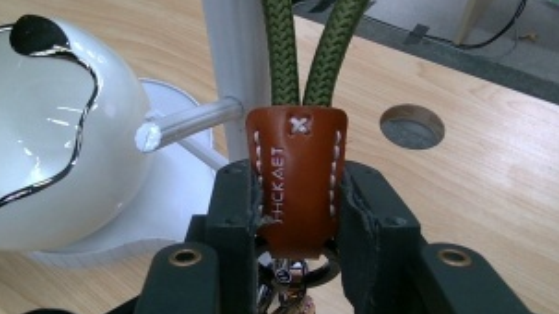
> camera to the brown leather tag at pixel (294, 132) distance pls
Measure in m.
0.087
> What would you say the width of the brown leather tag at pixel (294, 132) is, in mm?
18
